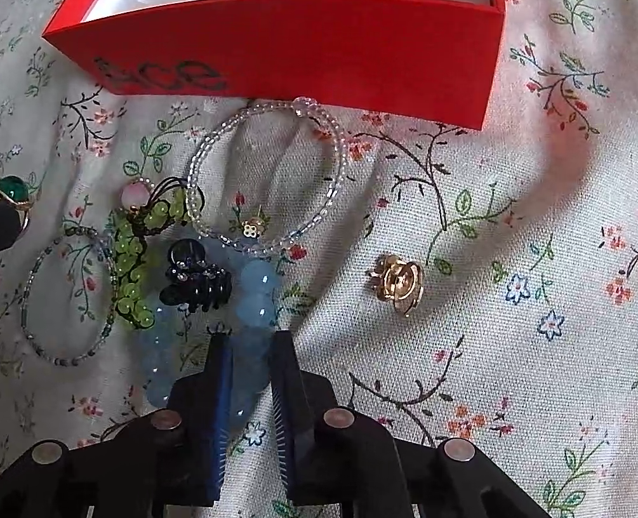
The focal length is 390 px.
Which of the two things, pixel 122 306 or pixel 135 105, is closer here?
pixel 122 306

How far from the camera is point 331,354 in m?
0.114

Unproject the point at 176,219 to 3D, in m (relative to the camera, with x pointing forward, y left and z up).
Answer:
(0.144, 0.055, 0.015)

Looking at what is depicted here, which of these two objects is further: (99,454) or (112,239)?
(112,239)

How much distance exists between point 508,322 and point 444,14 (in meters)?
0.086

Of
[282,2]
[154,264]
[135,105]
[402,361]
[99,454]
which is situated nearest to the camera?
[99,454]

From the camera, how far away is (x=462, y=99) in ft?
0.366

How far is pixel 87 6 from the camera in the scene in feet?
0.437

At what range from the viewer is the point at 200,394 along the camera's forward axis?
0.088 m

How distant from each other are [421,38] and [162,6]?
80mm

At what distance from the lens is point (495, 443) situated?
0.330 feet

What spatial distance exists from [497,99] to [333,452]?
0.129m

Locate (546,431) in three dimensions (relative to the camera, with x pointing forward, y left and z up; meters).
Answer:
(0.099, -0.073, -0.053)

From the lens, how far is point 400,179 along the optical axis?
0.406 feet

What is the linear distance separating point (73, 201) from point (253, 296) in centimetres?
10.4

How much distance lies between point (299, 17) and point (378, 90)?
3.8 centimetres

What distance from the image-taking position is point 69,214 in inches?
6.03

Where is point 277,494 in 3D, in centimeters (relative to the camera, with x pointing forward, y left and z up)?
(10.3, 1.0, -7.1)

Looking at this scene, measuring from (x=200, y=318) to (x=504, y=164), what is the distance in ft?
0.390

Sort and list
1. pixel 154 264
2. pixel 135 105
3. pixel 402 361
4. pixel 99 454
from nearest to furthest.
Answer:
1. pixel 99 454
2. pixel 402 361
3. pixel 154 264
4. pixel 135 105

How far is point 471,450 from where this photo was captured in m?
0.072

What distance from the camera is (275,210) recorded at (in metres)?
0.132

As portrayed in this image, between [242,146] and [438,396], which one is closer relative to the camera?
[438,396]
